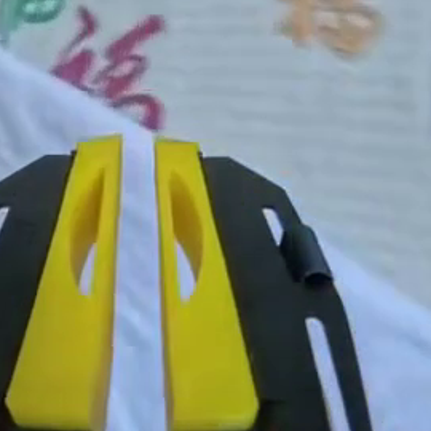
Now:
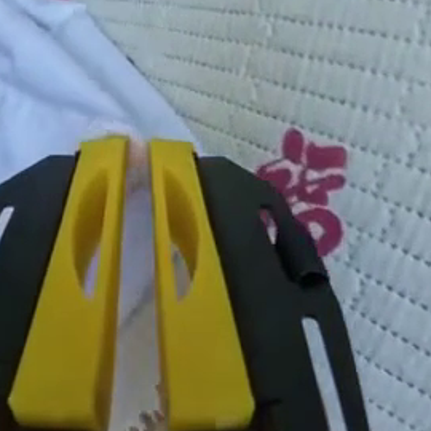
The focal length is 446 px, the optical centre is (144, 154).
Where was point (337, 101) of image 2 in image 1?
out of view
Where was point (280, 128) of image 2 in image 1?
out of view
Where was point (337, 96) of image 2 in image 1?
out of view
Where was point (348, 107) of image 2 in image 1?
out of view
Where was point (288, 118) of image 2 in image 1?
out of view
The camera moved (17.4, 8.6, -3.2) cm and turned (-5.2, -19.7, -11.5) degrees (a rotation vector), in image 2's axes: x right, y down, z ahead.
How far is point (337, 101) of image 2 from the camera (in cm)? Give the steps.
Match in image 1: out of view, so can't triangulate
Depth ≈ 15.5 cm
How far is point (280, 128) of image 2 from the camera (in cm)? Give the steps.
Match in image 1: out of view, so can't triangulate
Depth ≈ 17.5 cm
